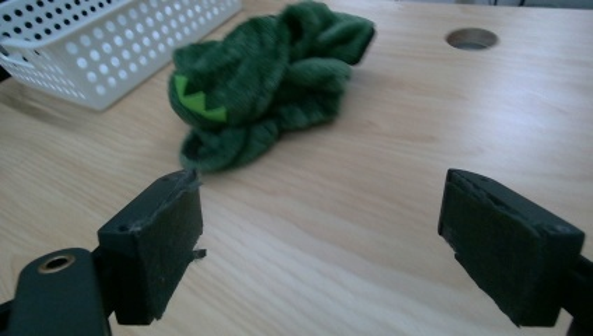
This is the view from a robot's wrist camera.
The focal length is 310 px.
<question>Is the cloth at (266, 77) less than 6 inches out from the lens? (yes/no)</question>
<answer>No.</answer>
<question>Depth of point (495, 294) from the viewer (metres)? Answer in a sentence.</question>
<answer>From where the picture was taken, point (495, 294) is about 0.071 metres away.</answer>
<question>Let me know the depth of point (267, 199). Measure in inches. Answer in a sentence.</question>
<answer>The z-distance from the camera to point (267, 199) is 8.6 inches.</answer>
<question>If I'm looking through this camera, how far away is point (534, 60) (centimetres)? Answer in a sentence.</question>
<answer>From where the picture was taken, point (534, 60) is about 27.8 centimetres away.</answer>
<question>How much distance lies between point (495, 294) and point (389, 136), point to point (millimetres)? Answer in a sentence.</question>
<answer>The distance of point (495, 294) from point (389, 136) is about 181 millimetres.</answer>
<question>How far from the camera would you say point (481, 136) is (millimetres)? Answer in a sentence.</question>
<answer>The camera sees point (481, 136) at a depth of 227 millimetres.</answer>
